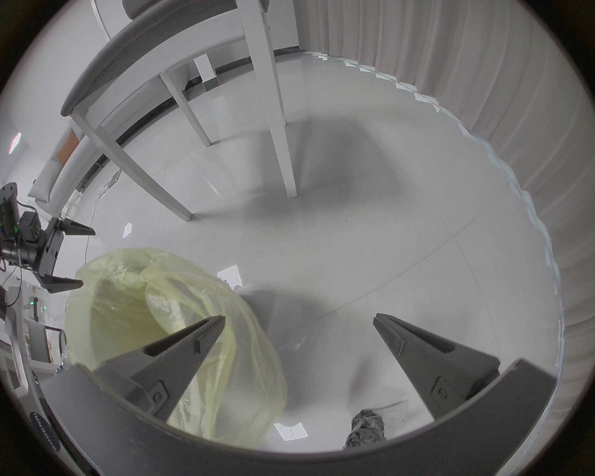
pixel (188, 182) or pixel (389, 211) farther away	pixel (188, 182)
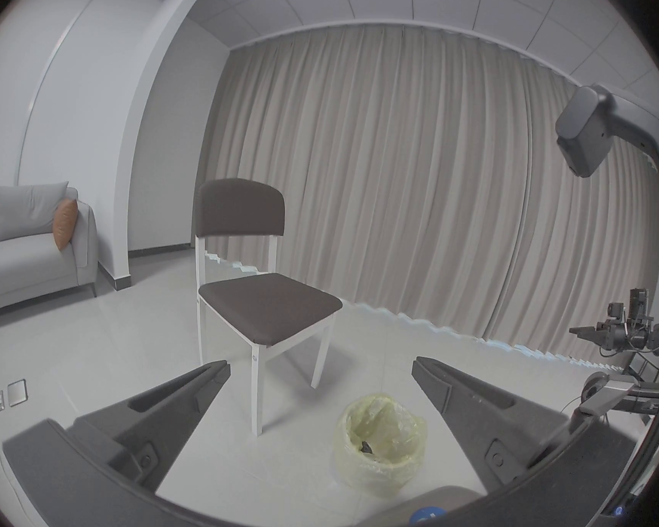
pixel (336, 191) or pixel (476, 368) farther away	pixel (336, 191)
